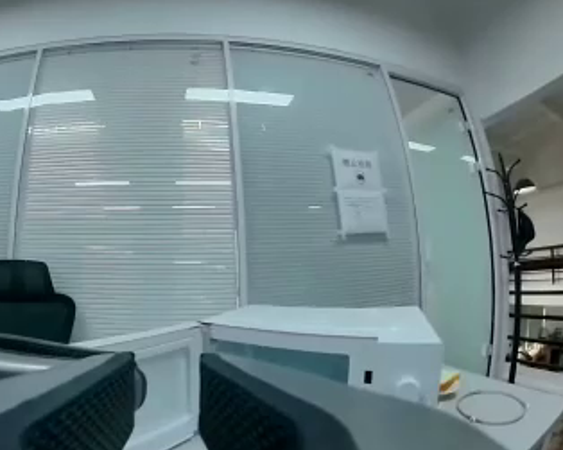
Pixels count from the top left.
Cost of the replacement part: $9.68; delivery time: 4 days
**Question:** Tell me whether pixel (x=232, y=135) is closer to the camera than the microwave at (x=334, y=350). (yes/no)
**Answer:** No.

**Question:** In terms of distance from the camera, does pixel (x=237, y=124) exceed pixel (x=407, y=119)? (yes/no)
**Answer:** No.

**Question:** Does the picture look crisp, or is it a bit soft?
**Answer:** A bit soft and blurry

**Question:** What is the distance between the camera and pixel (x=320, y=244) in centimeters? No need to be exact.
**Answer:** 138

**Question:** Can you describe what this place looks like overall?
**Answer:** It looks like an office with a glass partition wall, some of it backed by closed blinds, and ceiling lights reflecting in the panes. A white microwave with its door open sits in front, with dark gripper fingers at the bottom of the view. There is a black chair on the left and a black coat rack on the right.

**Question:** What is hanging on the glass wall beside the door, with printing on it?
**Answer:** Paper

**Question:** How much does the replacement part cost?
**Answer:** $9.68

